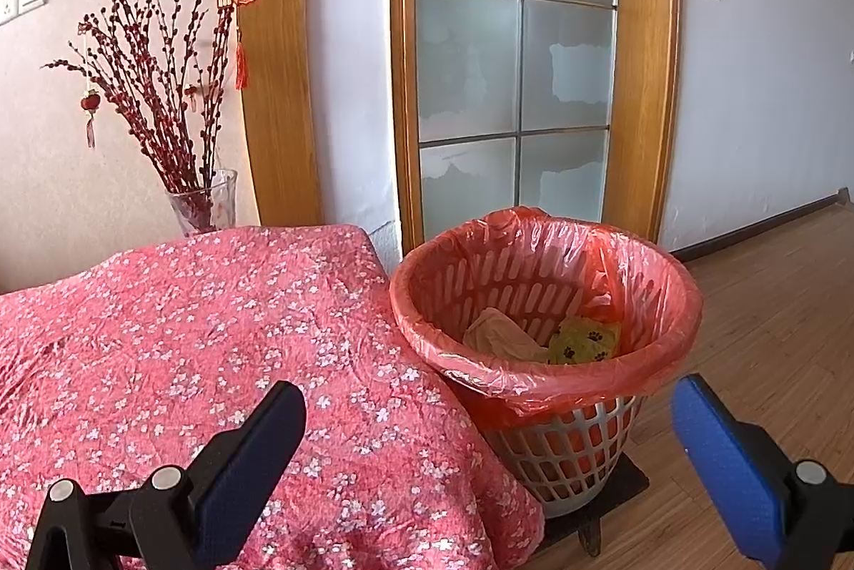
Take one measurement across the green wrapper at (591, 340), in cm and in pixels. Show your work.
True size ≈ 8.1 cm
Edges: (549, 340), (617, 340)
Size in the image = 617 − 549 = 68 px
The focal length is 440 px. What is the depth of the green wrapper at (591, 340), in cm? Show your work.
Distance = focal length × true size / size in the image = 440 × 8.1 / 68 = 52.4 cm
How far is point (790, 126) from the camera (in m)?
1.97
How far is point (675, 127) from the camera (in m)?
1.52
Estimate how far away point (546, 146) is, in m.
1.65
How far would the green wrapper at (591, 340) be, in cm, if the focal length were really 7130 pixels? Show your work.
Distance = focal length × true size / size in the image = 7130 × 8.1 / 68 = 849.3 cm
